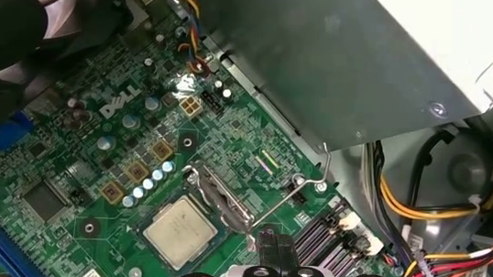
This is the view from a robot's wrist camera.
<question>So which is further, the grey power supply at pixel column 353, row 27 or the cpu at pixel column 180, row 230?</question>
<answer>I think the cpu.</answer>
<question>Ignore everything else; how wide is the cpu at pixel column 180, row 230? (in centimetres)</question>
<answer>Something like 3.3 centimetres.</answer>
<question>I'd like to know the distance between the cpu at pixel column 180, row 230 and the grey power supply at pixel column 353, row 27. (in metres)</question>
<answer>Roughly 0.153 metres in a straight line.</answer>
